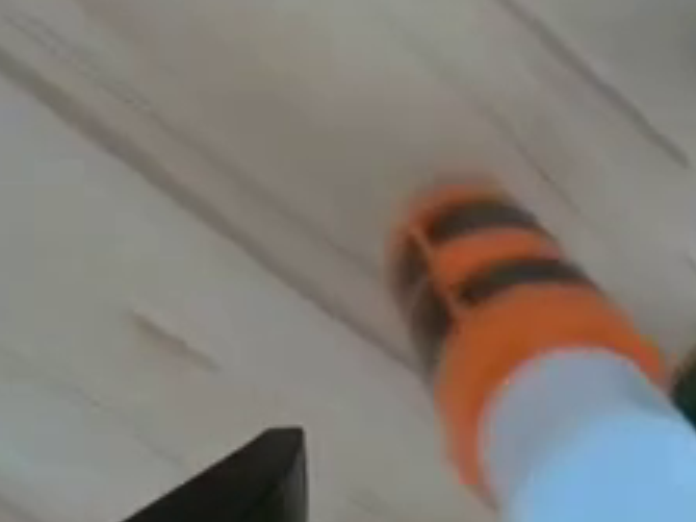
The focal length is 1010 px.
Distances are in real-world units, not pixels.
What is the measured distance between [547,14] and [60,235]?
4.18 inches

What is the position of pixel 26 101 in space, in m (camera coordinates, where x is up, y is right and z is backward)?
(0.030, -0.060, -0.199)

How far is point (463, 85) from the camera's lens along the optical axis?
204 mm

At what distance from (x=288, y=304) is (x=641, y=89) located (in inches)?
3.39

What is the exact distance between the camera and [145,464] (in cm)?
22.4

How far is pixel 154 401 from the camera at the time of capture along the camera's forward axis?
0.219 meters

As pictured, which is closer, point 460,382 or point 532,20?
point 460,382

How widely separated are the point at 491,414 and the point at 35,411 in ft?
0.388

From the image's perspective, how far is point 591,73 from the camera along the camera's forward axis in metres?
0.205

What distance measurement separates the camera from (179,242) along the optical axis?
0.209m

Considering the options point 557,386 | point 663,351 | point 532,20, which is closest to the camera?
point 557,386

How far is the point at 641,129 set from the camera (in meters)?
0.210

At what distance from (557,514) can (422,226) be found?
0.274 ft

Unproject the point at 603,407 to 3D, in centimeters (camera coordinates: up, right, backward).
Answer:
(-1.8, 3.2, -12.3)

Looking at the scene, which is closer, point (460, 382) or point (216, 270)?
point (460, 382)

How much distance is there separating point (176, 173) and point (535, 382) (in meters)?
0.099

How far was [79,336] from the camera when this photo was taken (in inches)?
8.42

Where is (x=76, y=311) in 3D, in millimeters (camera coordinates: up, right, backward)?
(-10, -55, -212)

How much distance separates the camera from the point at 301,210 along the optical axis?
0.209m

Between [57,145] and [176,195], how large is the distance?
0.024 m

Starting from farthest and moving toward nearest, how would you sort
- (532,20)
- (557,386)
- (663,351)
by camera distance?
(663,351) → (532,20) → (557,386)

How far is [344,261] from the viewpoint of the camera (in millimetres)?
213

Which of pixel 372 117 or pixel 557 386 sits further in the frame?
pixel 372 117
